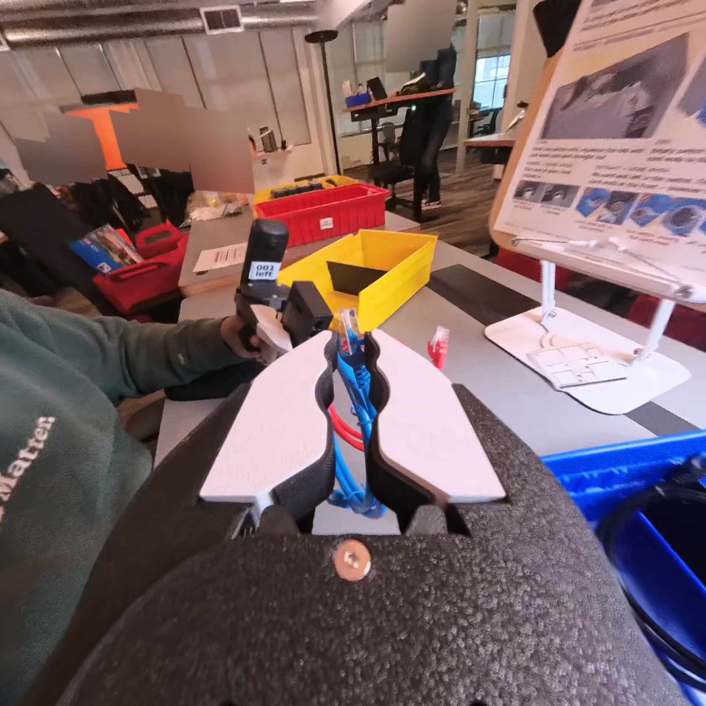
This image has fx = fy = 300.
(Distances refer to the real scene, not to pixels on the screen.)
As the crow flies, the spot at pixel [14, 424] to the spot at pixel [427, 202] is 440 cm.
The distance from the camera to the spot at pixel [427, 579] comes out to 5 cm.
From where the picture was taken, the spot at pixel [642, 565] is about 25 cm away.
